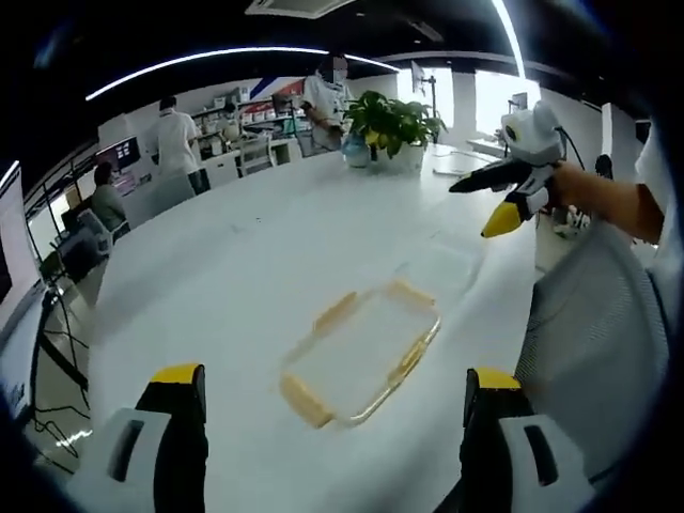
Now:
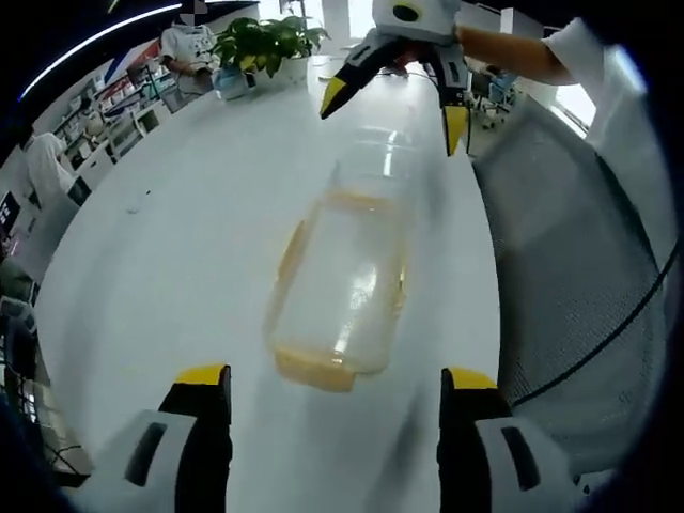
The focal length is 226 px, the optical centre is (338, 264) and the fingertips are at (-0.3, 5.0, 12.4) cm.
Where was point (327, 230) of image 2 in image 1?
[374, 310]
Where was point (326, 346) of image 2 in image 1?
[320, 388]
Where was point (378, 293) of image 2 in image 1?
[385, 368]
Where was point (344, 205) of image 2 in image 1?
[397, 295]
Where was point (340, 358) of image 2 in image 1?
[324, 399]
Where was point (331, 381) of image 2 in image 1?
[311, 413]
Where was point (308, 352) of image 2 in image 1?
[306, 386]
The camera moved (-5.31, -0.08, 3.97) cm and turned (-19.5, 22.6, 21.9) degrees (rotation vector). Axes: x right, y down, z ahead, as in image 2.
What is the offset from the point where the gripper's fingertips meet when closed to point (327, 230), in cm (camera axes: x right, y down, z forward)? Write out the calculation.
Same point in image 1: (374, 310)
Lens distortion: small
With the camera's turn undone = (374, 310) rotated by (19.5, -22.6, -21.9) degrees = (285, 234)
Disparity in x = 285 - 327 = -42 px
Pixels from centre = 285 - 338 = -53 px
Depth = (focal length · move right - pixels from centre · move ahead) / disparity = (226 · (-5.31) - (-53) · 3.97) / (-42) = (-1200.06 - (-210.41)) / (-42) = -989.65 / (-42) = 23.6 cm
Right of the camera = (x - centre x) · depth / focal length = (327 - 338) · 23.6 / 226 = -1.1 cm
Down from the camera = (y - centre y) · depth / focal length = (230 - 264) · 23.6 / 226 = -3.6 cm
From the fingertips = (right, down, depth) - fingertips = (-1.1, -3.6, 23.6) - (-0.3, 5.0, 12.4) = (-0.8, -8.6, 11.2) cm
Between the fingers? no
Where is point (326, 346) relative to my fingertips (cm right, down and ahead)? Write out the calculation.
Same point in image 1: (320, 388)
Lens distortion: too large to triangulate
Depth ≈ 17.5 cm
Right of the camera ≈ -1.0 cm
Down from the camera ≈ 6.6 cm
From the fingertips = (right, down, depth) - fingertips = (-1.0, 6.6, 17.5) - (-0.3, 5.0, 12.4) = (-0.7, 1.6, 5.1) cm
Between the fingers? no
